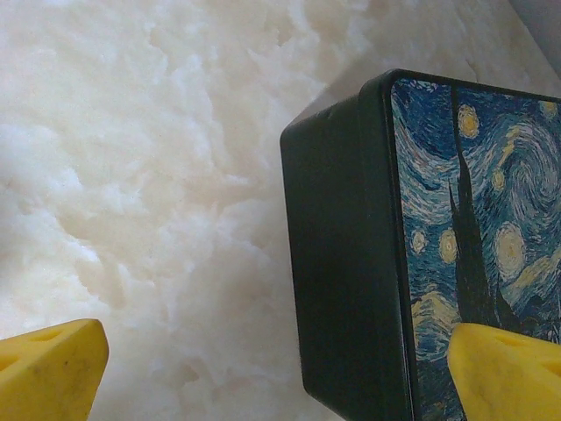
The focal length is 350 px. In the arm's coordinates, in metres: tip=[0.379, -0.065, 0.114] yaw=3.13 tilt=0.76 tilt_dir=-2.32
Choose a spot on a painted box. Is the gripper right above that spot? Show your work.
Painted box: pixel (456, 228)
Spot straight below the gripper: (172, 292)
Offset right in the image ≈ 0.106 m
Offset up in the image ≈ 0.033 m
Image right, in the arm's axes = (cos(yaw), sin(yaw)) = (cos(3.13), sin(3.13)) = (-1.000, 0.012)
Image up, in the arm's axes = (-sin(yaw), cos(yaw)) = (-0.012, -1.000)
Move = offset right · image right + offset up · image up = 0.106 · (-1.000, 0.012) + 0.033 · (-0.012, -1.000) = (-0.106, -0.032) m
Goal = tip + move = (0.379, -0.065) + (-0.106, -0.032) = (0.273, -0.097) m
Distance to move = √((-0.106)² + (-0.032)²) = 0.111 m
Lined up (within 0.02 m)? 0.111 ≥ 0.02, so no
